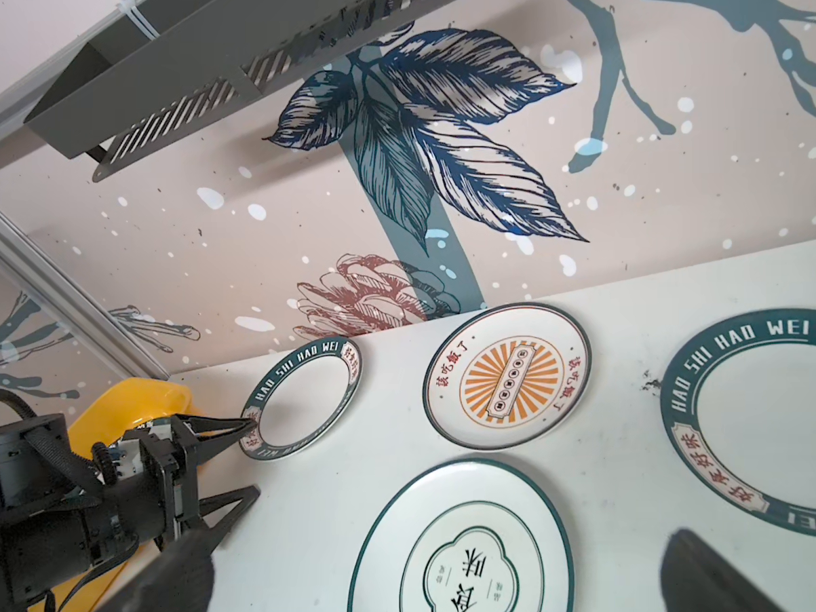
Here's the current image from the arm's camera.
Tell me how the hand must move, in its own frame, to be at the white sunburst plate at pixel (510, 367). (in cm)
8.1 right, 19.8 down and 33.7 forward
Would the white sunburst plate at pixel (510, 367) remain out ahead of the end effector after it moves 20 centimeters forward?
Yes.
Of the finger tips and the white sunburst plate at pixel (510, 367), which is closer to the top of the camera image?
The white sunburst plate at pixel (510, 367).
